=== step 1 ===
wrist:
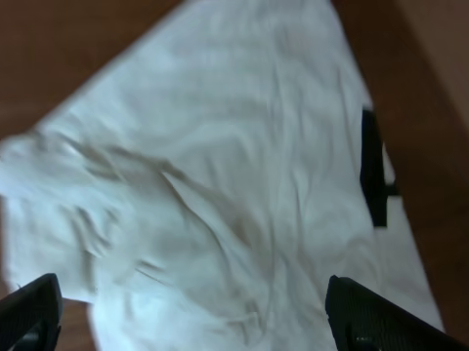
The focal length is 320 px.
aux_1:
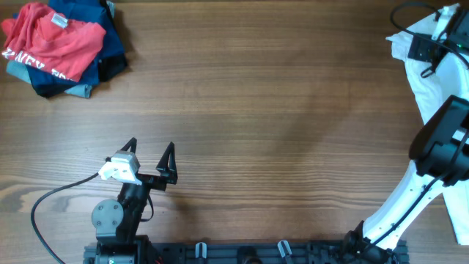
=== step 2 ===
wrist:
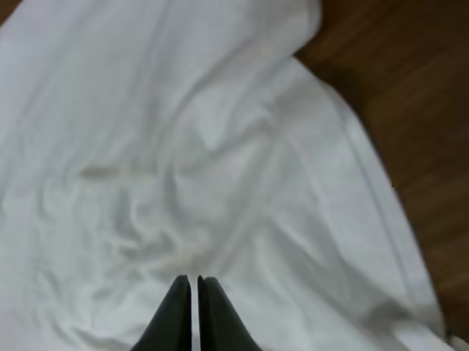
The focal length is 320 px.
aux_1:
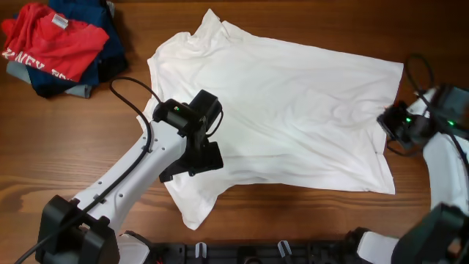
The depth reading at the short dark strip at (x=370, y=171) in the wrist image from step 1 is 24.1 cm.
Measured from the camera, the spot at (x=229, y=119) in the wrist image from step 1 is 20.9 cm away.
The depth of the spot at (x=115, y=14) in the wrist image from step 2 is 21.4 cm.
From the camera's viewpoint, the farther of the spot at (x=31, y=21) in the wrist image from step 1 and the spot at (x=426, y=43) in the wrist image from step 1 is the spot at (x=426, y=43) in the wrist image from step 1.
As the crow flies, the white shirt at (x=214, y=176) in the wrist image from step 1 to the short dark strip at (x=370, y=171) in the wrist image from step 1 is 12.0 cm.
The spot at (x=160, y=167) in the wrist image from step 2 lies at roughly 21.4 cm from the camera.
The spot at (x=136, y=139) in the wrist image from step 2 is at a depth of 21.9 cm.
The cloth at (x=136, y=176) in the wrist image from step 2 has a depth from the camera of 22.3 cm.
